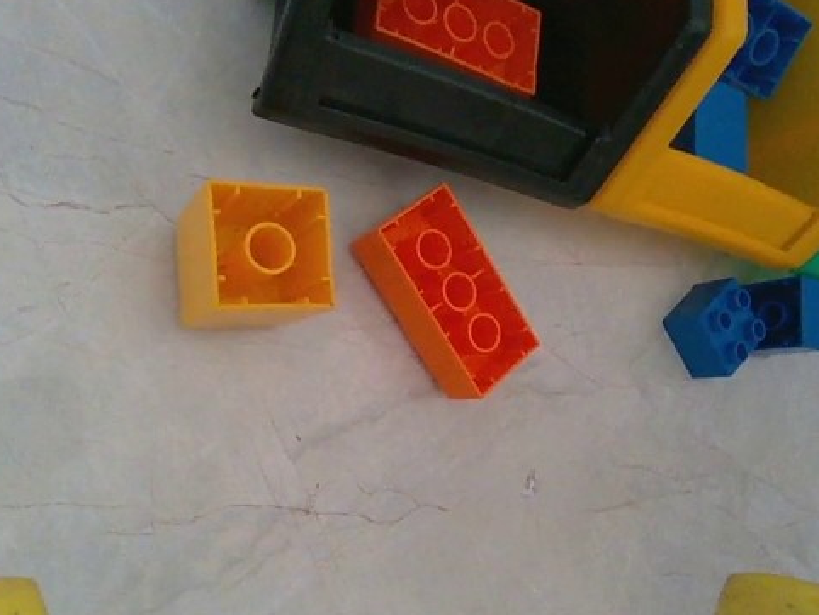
- In a horizontally flipped copy of this photo, which side would the yellow-orange square brick @ <257, 253> be on compared with the orange six-stud brick @ <447, 289>, left or right?
- right
- Which side of the orange six-stud brick @ <447, 289> is the inner side, facing the yellow-orange square brick @ <257, 253>, in the image, left or right?
- left
